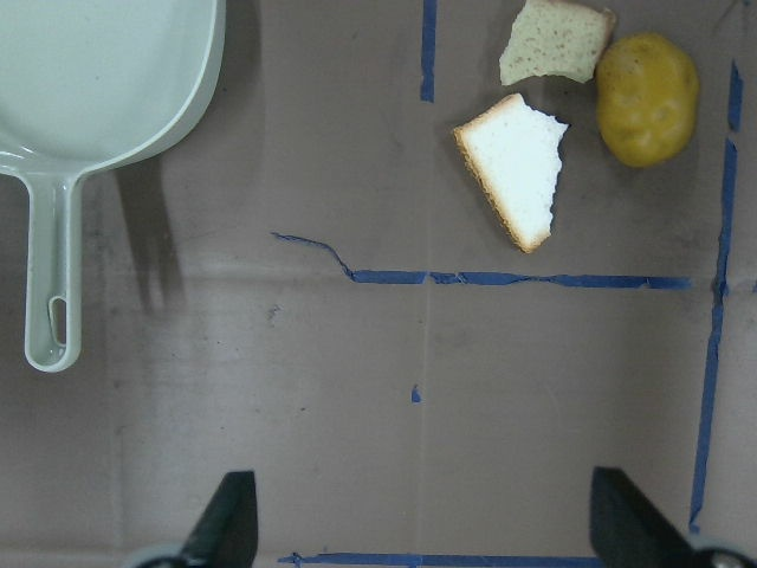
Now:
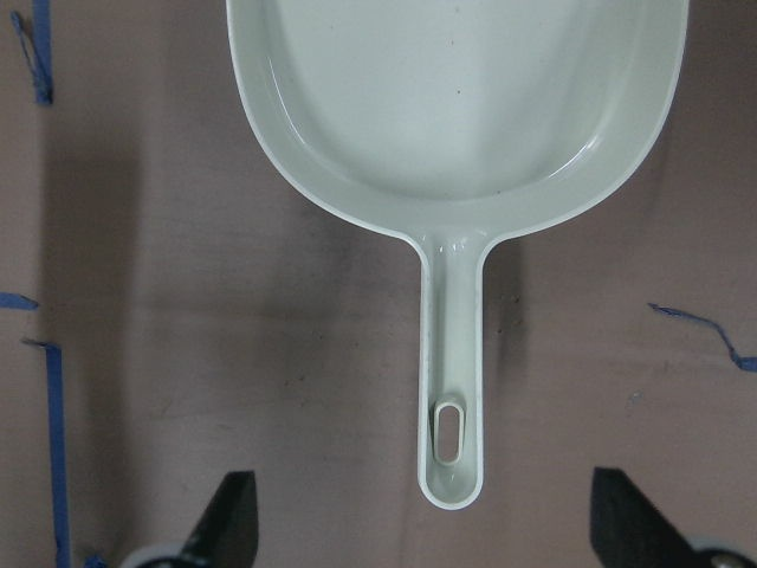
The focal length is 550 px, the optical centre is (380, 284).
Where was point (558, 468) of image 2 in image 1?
[225, 373]
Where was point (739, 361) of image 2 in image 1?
[351, 274]
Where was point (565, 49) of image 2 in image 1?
[171, 44]
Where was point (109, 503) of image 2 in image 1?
out of view
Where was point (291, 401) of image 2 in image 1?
[4, 332]
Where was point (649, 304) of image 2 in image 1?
[272, 233]
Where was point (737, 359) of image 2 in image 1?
[349, 272]
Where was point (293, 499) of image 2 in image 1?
[15, 417]
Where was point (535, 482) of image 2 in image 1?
[208, 387]
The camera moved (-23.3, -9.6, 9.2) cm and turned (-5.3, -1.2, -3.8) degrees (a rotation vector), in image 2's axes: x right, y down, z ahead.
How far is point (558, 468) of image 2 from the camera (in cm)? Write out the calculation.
Match in image 1: (225, 373)
Lens distortion: small
Corrected for the turn = (225, 373) rotated by (5.3, 1.2, 3.8) degrees = (235, 311)
Shift in x = 235 - 558 = -323 px
Pixels from centre = 235 - 380 = -145 px
Depth = (focal length * move right - pixels from centre * move ahead) / shift = (550 * (-23.3) - (-145) * 9.2) / (-323) = (-12815 - (-1334)) / (-323) = -11481 / (-323) = 35.5 cm
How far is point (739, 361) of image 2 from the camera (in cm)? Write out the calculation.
Match in image 1: (351, 274)
Lens distortion: small
Corrected for the turn = (351, 274) rotated by (5.3, 1.2, 3.8) degrees = (365, 221)
Shift in x = 365 - 739 = -374 px
Pixels from centre = 365 - 380 = -15 px
Depth = (focal length * move right - pixels from centre * move ahead) / shift = (550 * (-23.3) - (-15) * 9.2) / (-374) = (-12815 - (-138)) / (-374) = -12677 / (-374) = 33.9 cm
